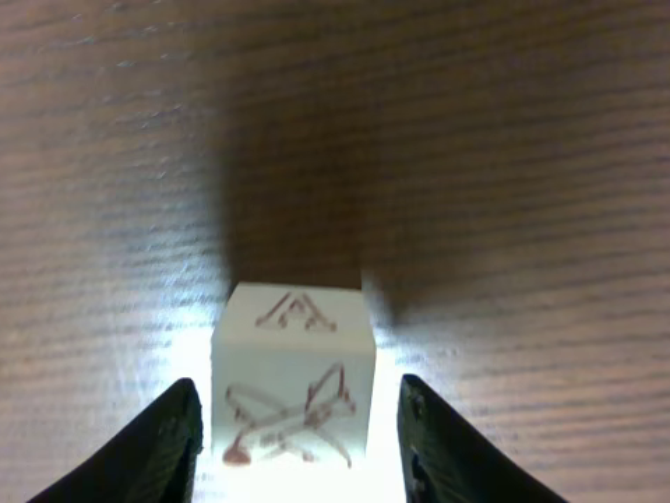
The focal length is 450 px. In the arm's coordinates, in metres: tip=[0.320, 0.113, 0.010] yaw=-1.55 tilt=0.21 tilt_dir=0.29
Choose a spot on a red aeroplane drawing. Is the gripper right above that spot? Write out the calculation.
Red aeroplane drawing: at (295, 398)
Where the gripper would land: (289, 416)
Offset right in the image ≈ 0.001 m
Offset up in the image ≈ 0.010 m
Image right, in the arm's axes = (cos(yaw), sin(yaw)) = (cos(-1.55), sin(-1.55)) = (0.021, -1.000)
Image up, in the arm's axes = (-sin(yaw), cos(yaw)) = (1.000, 0.021)
Move = offset right · image right + offset up · image up = 0.001 · (0.021, -1.000) + 0.010 · (1.000, 0.021) = (0.010, -0.001) m
Target = tip + move = (0.320, 0.113) + (0.010, -0.001) = (0.330, 0.112) m
Distance to move = √(0.010² + (-0.001)²) = 0.010 m
Lined up (within 0.02 m)? 0.010 < 0.02, so yes
